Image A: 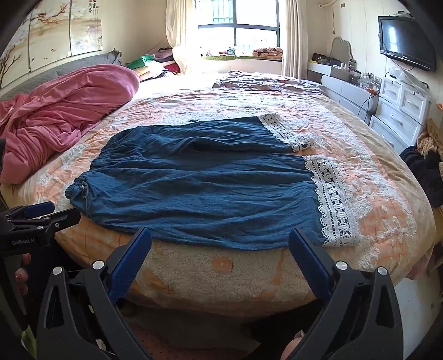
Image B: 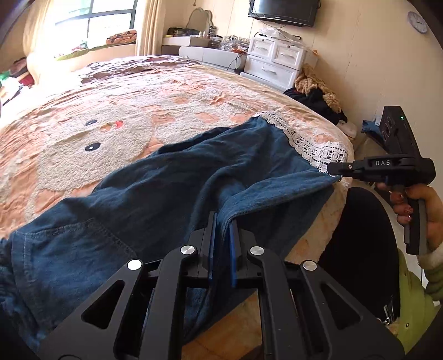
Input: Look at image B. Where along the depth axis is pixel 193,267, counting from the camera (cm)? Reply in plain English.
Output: I'd estimate 6.9 cm.
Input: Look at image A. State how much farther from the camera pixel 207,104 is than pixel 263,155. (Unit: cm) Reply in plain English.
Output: By about 32.5 cm.
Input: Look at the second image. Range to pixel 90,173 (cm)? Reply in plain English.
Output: Looks like 18.5 cm.
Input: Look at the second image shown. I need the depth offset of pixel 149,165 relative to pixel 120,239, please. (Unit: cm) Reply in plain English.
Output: 4.4 cm more distance.
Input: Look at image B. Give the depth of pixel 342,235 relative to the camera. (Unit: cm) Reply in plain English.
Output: Pixel 342,235 sits about 20.8 cm away.
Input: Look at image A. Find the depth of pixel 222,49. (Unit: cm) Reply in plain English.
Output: Around 237.5 cm.
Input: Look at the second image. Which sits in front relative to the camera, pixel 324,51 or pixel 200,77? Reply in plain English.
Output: It's pixel 200,77.
